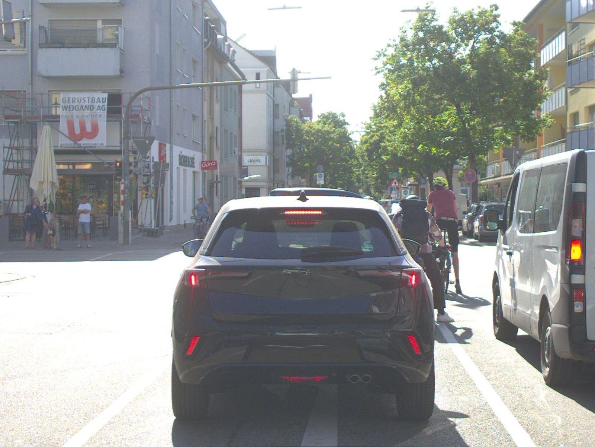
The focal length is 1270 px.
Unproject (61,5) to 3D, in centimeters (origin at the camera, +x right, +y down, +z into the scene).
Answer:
(-932, -854, 5032)

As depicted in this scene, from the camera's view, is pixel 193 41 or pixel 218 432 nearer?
pixel 218 432

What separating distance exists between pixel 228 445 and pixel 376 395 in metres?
1.14

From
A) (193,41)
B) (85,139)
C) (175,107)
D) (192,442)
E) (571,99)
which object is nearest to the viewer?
(192,442)

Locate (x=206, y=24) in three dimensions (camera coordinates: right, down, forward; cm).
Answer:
(-470, -1021, 6598)

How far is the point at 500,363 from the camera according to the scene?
12039 millimetres

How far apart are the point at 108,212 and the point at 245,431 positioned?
40984mm

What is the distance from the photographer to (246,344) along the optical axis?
8249 mm

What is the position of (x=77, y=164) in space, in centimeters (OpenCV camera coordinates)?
(-968, -259, 5625)

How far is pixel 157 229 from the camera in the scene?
167 ft

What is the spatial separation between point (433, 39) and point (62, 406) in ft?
167

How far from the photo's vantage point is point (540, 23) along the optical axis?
75.5 m

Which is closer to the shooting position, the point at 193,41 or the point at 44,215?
the point at 44,215

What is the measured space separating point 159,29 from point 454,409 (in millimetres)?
42930

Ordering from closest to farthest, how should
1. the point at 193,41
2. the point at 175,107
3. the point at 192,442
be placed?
the point at 192,442 < the point at 175,107 < the point at 193,41

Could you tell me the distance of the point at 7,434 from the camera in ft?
27.4

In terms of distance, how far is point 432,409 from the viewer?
8.31 m

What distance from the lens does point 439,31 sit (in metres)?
58.3

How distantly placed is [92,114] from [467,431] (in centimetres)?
4134

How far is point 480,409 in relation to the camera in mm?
9364

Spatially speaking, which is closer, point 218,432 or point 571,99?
point 218,432

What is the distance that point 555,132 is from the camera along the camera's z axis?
71.0 metres

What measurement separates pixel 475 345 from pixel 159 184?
3817cm
